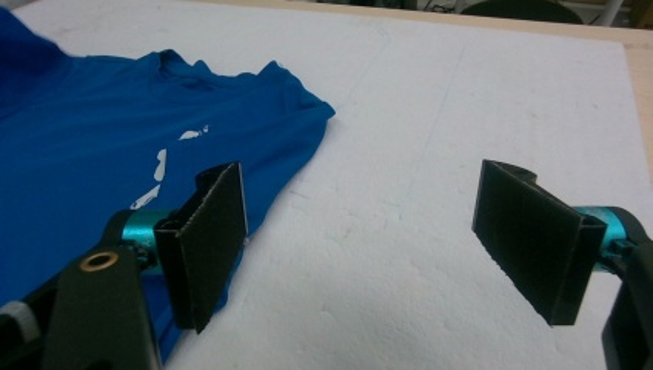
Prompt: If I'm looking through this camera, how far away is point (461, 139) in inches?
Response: Around 8.8 in.

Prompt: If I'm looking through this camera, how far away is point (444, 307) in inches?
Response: Around 5.8 in.

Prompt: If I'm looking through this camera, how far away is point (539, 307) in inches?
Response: Around 3.1 in.

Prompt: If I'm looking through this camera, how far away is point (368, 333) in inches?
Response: Around 5.6 in.

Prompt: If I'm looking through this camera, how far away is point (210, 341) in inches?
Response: Around 5.8 in.

